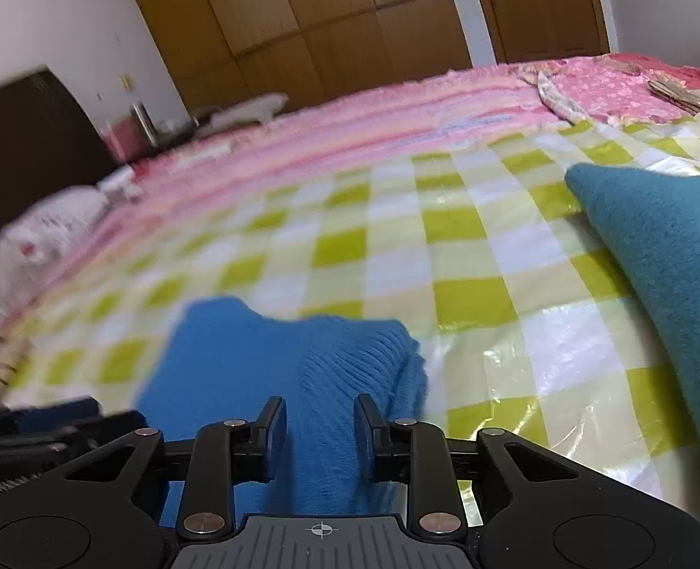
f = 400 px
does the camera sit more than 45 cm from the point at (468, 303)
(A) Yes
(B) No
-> B
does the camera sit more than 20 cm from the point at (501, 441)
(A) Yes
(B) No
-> B
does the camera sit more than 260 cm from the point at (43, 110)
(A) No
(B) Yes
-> A
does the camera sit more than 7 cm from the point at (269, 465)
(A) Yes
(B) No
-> A
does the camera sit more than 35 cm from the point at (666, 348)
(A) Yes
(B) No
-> B
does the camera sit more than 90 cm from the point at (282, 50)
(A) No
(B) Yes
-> B
